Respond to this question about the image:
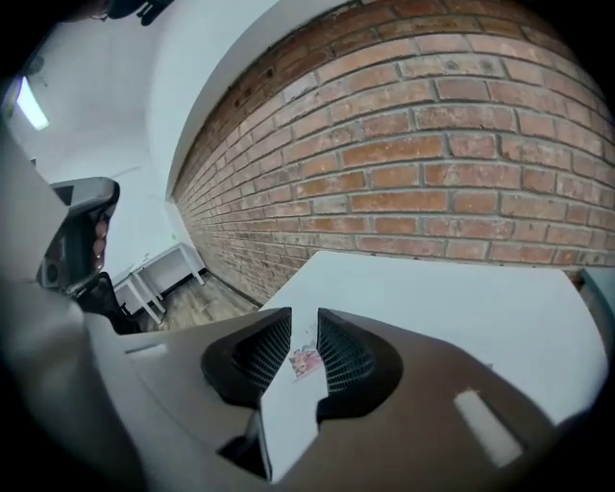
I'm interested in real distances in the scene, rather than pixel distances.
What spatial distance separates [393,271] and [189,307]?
2295 millimetres

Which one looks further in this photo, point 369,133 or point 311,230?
point 311,230

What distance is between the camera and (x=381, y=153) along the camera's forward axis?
271 millimetres

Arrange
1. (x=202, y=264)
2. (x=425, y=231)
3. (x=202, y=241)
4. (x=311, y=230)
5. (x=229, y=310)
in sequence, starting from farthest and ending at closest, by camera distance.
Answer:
1. (x=202, y=264)
2. (x=202, y=241)
3. (x=229, y=310)
4. (x=311, y=230)
5. (x=425, y=231)

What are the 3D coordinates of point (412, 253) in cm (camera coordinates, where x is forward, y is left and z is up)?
(32.9, -27.7, -3.0)

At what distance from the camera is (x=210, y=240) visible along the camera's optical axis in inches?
50.29

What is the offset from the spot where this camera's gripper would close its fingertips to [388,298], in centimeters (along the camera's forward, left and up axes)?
(15.1, -17.1, -6.1)

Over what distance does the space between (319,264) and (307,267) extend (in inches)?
1.52

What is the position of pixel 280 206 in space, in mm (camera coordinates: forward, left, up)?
(523, 99, 132)

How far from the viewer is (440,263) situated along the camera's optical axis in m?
0.286

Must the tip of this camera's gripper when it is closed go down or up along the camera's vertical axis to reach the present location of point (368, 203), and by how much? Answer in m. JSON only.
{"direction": "up", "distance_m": 0.150}

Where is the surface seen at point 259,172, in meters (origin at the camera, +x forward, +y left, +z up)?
(0.500, 0.176, 0.260)

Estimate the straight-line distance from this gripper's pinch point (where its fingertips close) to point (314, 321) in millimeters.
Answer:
182

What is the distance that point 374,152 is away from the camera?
10.96 inches

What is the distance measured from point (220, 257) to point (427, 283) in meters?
1.544

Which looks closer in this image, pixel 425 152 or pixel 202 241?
pixel 425 152

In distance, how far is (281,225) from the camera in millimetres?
570

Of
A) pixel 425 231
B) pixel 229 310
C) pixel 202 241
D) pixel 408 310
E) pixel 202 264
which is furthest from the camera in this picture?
pixel 202 264

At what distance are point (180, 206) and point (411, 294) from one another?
2488mm

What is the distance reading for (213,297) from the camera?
1.632 meters

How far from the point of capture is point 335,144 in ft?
1.037

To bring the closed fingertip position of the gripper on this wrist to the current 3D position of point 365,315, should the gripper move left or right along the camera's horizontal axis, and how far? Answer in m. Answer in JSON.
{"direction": "right", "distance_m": 0.115}

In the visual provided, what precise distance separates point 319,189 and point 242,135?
392 millimetres

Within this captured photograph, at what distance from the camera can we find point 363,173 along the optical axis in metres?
0.315

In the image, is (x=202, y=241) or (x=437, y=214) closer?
(x=437, y=214)

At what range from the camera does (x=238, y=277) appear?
1251 millimetres

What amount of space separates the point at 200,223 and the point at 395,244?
1610 millimetres
